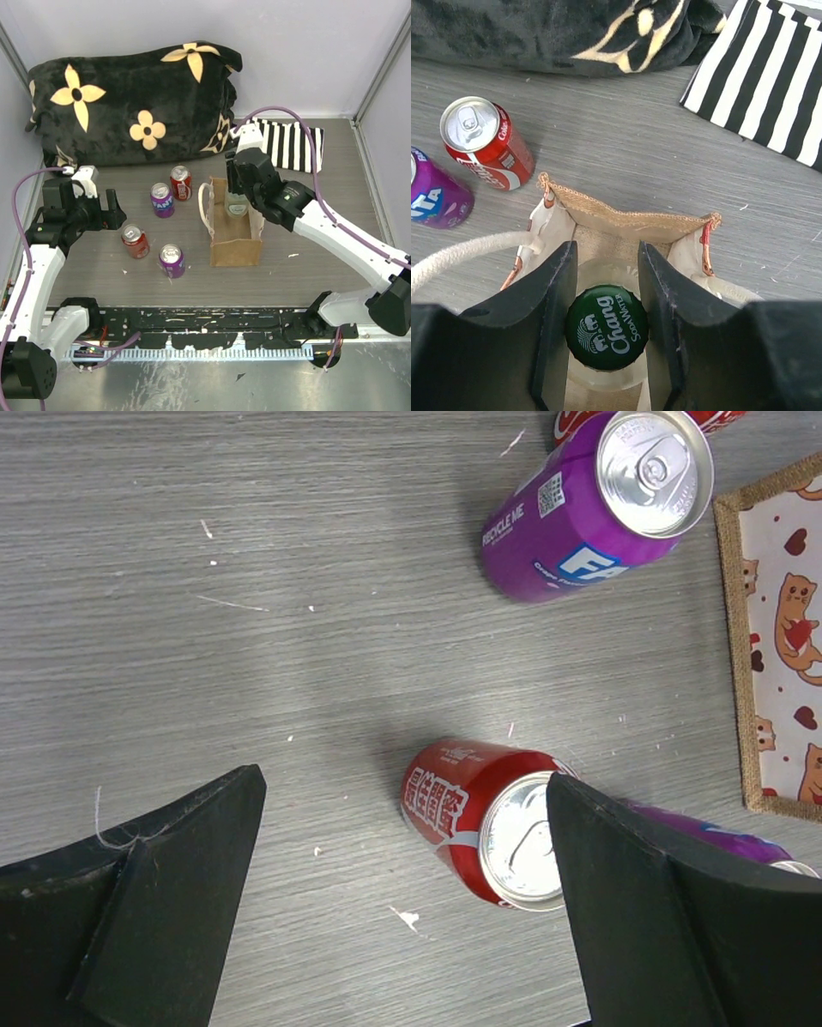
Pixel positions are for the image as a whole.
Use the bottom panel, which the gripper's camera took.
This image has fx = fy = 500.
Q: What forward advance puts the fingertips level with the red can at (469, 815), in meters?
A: 0.011m
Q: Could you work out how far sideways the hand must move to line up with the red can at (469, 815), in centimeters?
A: 2.5cm right
